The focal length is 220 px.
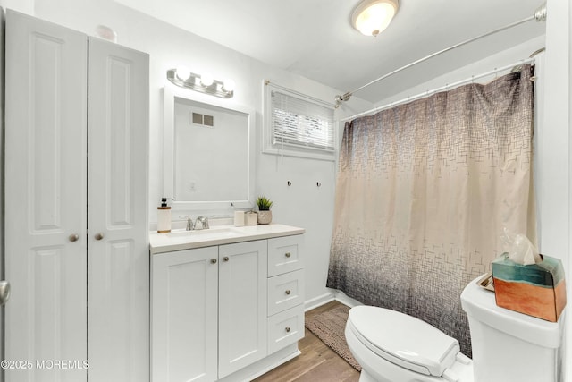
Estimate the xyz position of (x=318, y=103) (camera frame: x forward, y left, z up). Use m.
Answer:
(2.31, -0.35, 0.93)

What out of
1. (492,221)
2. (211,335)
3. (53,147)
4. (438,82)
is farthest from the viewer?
(438,82)

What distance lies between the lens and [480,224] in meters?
1.49

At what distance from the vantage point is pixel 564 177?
1.86 ft

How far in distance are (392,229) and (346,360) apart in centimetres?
109

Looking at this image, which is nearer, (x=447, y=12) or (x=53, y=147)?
(x=53, y=147)

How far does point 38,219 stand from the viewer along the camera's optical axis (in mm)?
902

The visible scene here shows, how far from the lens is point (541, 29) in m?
1.46

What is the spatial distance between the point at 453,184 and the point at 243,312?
1.70 m

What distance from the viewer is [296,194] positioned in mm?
2168

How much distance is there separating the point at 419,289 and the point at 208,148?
2.01 meters

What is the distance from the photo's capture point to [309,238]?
7.43 ft

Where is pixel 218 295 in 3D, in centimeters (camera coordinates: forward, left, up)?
(123, 38, -59)

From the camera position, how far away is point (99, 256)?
1.00 meters

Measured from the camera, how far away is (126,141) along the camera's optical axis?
106 cm

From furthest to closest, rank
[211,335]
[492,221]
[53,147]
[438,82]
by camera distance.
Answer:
[438,82] → [492,221] → [211,335] → [53,147]

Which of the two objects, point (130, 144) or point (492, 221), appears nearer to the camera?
point (130, 144)

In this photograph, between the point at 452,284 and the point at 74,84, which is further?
the point at 452,284

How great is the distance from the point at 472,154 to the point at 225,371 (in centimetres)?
211

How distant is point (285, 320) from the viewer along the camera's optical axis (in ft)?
4.99

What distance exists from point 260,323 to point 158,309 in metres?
0.62

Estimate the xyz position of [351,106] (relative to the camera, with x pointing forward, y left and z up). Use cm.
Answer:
(256, -77, 99)

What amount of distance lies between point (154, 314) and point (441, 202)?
199 centimetres
